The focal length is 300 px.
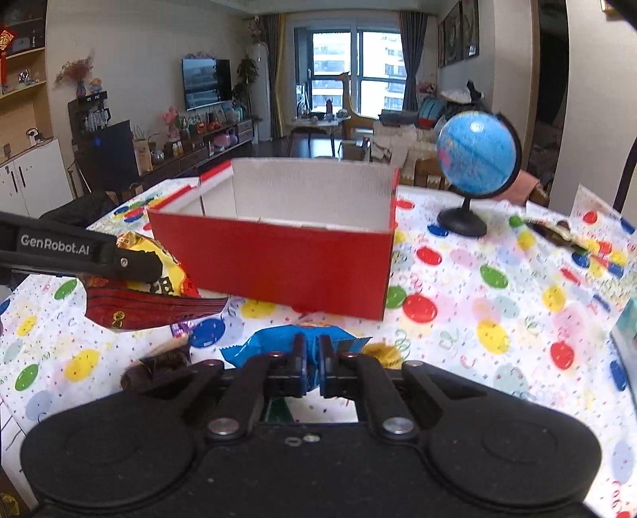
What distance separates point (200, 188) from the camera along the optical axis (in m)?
0.39

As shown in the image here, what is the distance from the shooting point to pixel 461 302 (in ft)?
1.05

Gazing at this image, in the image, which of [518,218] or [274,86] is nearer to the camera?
[518,218]

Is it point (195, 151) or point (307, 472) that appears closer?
point (307, 472)

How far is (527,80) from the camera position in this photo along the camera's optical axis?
128.8cm

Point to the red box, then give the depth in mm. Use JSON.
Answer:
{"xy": [278, 262], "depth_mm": 288}

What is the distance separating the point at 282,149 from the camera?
12.793 feet

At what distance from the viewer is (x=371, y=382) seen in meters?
0.08

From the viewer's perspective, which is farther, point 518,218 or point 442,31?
point 442,31

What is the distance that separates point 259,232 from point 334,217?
22.3 cm

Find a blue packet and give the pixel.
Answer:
(262, 342)

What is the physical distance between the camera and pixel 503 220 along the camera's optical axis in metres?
0.47

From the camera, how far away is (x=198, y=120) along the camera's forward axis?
3169mm

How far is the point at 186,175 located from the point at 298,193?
293.6cm

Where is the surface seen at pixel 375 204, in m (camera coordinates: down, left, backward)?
(-0.103, -0.096, -0.439)

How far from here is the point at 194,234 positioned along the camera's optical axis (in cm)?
29.8

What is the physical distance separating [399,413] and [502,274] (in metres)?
0.39

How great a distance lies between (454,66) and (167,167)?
10.519 ft

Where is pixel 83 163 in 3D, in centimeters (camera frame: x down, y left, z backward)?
(-89.4, 189.1, -178.2)
